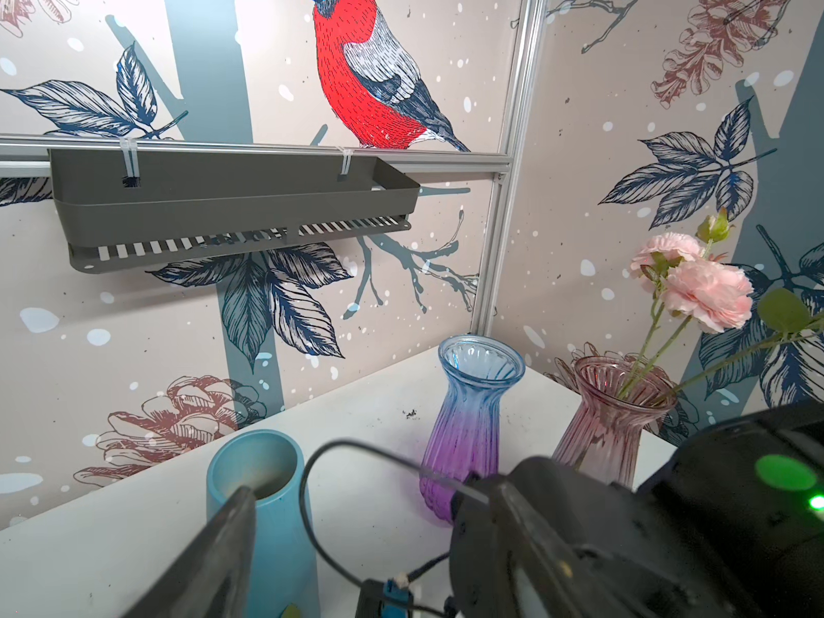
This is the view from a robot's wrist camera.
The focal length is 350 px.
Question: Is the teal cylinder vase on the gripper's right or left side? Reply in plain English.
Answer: Hmm, left.

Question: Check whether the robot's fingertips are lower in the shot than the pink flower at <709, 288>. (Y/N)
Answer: Y.

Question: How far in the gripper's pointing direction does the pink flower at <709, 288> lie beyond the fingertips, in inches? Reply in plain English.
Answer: 9.5 inches more.

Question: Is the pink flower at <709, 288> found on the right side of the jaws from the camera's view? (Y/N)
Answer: Y

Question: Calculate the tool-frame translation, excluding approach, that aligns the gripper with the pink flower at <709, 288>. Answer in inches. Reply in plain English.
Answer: Go 13.1 inches to the right and 2.1 inches down.

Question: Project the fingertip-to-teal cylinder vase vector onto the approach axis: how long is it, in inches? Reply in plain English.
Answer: About 6.0 inches, forward only.

